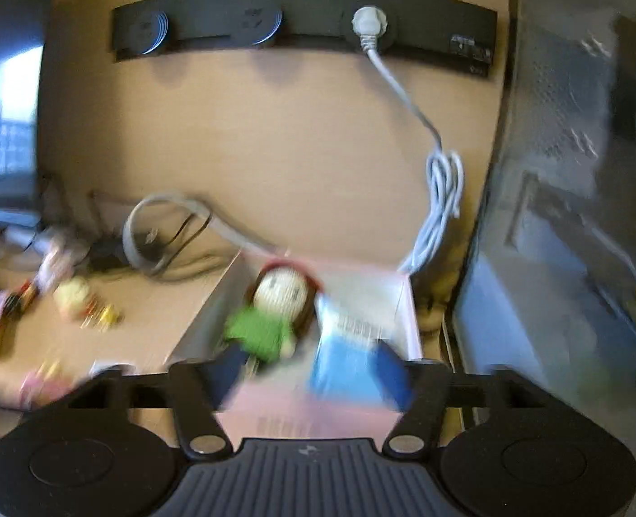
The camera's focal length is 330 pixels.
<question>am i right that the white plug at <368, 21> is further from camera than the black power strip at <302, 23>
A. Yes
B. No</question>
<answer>B. No</answer>
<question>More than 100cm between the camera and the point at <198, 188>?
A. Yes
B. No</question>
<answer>B. No</answer>
